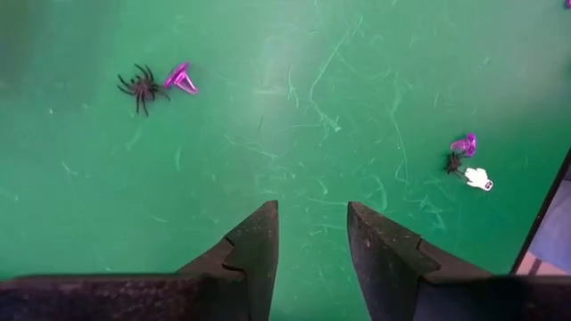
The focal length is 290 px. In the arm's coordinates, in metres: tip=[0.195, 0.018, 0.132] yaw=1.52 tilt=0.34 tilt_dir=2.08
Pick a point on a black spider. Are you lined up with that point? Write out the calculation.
Black spider: at (139, 86)
Going straight down, the gripper lands at: (253, 158)
Gap right in the picture ≈ -0.081 m
Gap up in the picture ≈ 0.057 m
Picture right, in the arm's axes = (cos(yaw), sin(yaw)) = (cos(1.52), sin(1.52)) = (0.051, 0.999)
Picture up, in the arm's axes = (-sin(yaw), cos(yaw)) = (-0.999, 0.051)
Move = gap right × picture right + gap up × picture up = -0.081 × (0.051, 0.999) + 0.057 × (-0.999, 0.051) = (-0.061, -0.078) m
Goal = tip + move = (0.195, 0.018) + (-0.061, -0.078) = (0.134, -0.060) m
Length of the move = √((-0.061)² + (-0.078)²) = 0.099 m
Lined up (within 0.02 m)? 0.099 ≥ 0.02, so no
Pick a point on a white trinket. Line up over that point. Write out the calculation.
White trinket: at (479, 179)
Going straight down, the gripper lands at: (253, 158)
Gap right in the picture ≈ 0.246 m
Gap up in the picture ≈ -0.036 m
Picture right, in the arm's axes = (cos(yaw), sin(yaw)) = (cos(1.52), sin(1.52)) = (0.051, 0.999)
Picture up, in the arm's axes = (-sin(yaw), cos(yaw)) = (-0.999, 0.051)
Move = gap right × picture right + gap up × picture up = 0.246 × (0.051, 0.999) + (-0.036) × (-0.999, 0.051) = (0.049, 0.244) m
Goal = tip + move = (0.195, 0.018) + (0.049, 0.244) = (0.244, 0.262) m
Length of the move = √(0.049² + 0.244²) = 0.249 m
Already lined up (within 0.02 m)? 0.249 ≥ 0.02, so no
